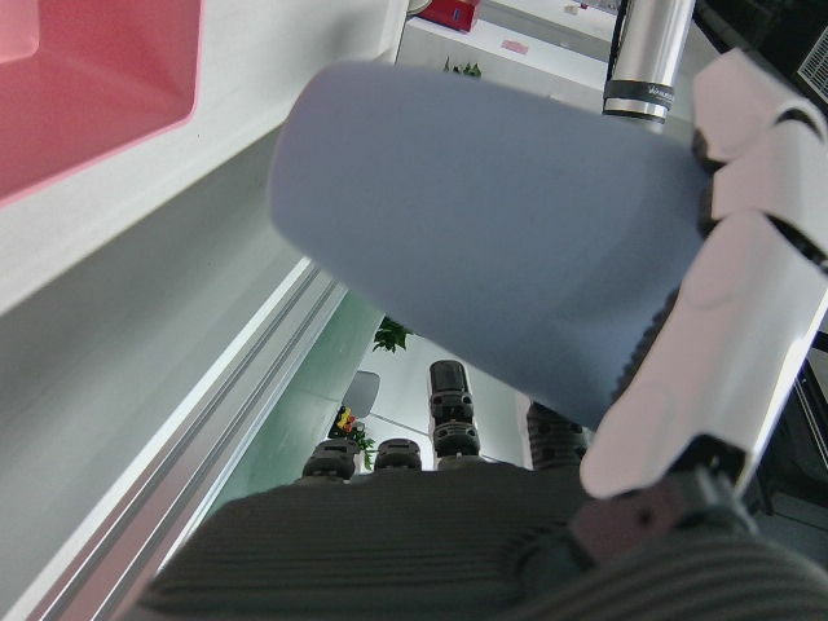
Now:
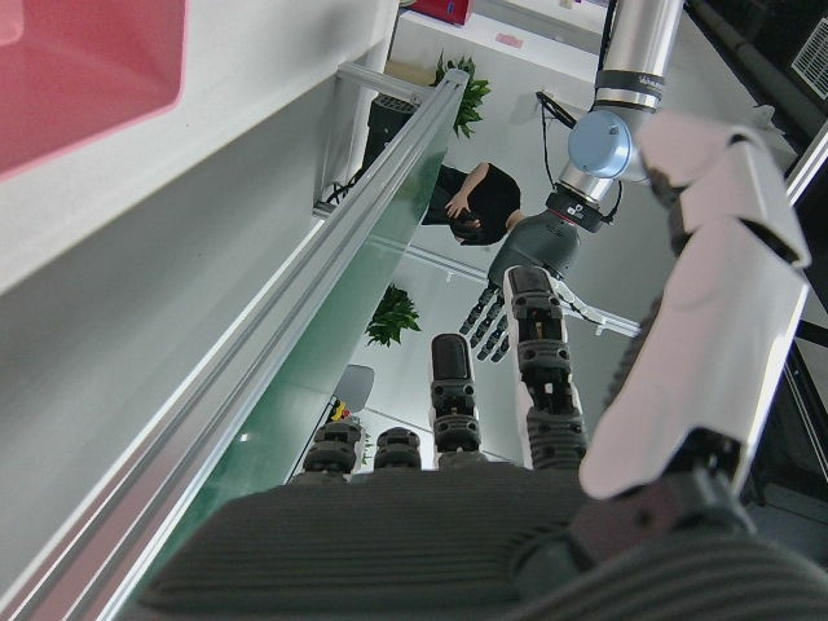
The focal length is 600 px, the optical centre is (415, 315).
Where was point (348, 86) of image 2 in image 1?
hidden
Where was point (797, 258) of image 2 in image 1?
on the gripper
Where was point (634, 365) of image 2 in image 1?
on the gripper
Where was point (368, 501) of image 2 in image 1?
on the gripper
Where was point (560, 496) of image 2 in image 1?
on the gripper
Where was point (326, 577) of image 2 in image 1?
on the gripper
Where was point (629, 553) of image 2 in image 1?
on the gripper
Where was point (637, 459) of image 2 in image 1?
on the gripper
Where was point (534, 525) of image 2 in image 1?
on the gripper
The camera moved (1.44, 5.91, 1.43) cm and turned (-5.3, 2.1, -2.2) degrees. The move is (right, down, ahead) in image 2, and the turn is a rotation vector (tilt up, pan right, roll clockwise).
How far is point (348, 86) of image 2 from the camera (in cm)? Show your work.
Match in image 1: hidden, so can't triangulate
Depth: about 109.7 cm
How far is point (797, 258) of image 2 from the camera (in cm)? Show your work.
Match in image 1: it moves with the camera, so can't triangulate
Depth: about 8.4 cm
